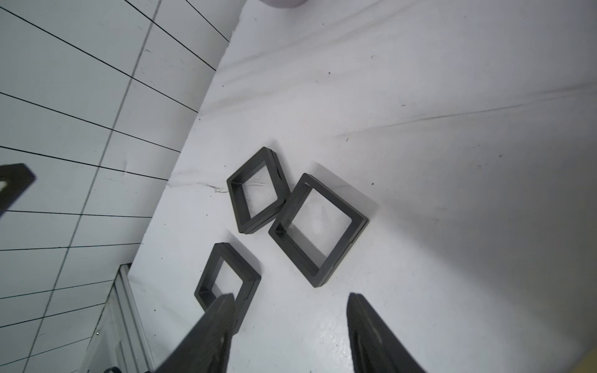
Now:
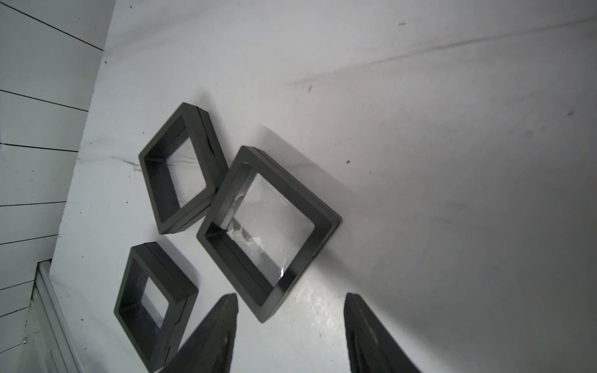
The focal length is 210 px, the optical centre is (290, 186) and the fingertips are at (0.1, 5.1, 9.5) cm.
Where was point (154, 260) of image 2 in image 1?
[230, 254]
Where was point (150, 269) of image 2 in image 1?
[229, 259]
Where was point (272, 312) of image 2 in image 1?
[321, 281]
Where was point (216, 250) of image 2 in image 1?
[282, 241]
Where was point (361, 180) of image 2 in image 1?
[381, 194]
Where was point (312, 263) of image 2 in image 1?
[350, 246]
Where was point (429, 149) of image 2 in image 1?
[423, 176]
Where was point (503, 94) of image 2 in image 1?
[463, 145]
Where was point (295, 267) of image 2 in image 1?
[337, 250]
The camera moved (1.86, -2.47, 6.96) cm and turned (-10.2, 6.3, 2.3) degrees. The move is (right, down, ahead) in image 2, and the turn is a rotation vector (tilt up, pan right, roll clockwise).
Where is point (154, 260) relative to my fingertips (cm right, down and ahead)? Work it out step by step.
Match in image 1: (230, 254)
Lens distortion: small
Without the rotation = (230, 254) rotated by (10.2, -6.3, -2.3) degrees = (209, 219)
Parallax in x = 209 - 154 = 55 px
Pixels from centre = 209 - 290 = -81 px
Depth = (focal length * move right - pixels from centre * move ahead) / parallax = (210 * 1.86 - (-81) * 6.96) / 55 = (390.6 - (-563.76)) / 55 = 954.36 / 55 = 17.4 cm
Right of the camera: about -11.3 cm
Down from the camera: about 5.7 cm
From the fingertips = (right, down, depth) - fingertips = (-11.3, 5.7, 17.4) - (0.1, 5.1, 9.5) = (-11.4, 0.6, 7.9) cm
Between the fingers? no
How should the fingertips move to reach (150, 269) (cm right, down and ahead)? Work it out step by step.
Match in image 1: (229, 259)
Lens distortion: small
Without the rotation = (229, 259) rotated by (10.2, -6.3, -2.3) degrees = (209, 224)
Parallax in x = 209 - 150 = 59 px
Pixels from centre = 209 - 290 = -81 px
Depth = (focal length * move right - pixels from centre * move ahead) / parallax = (210 * 1.86 - (-81) * 6.96) / 59 = (390.6 - (-563.76)) / 59 = 954.36 / 59 = 16.2 cm
Right of the camera: about -10.9 cm
Down from the camera: about 6.0 cm
From the fingertips = (right, down, depth) - fingertips = (-10.9, 6.0, 16.2) - (0.1, 5.1, 9.5) = (-11.0, 0.9, 6.7) cm
Between the fingers? no
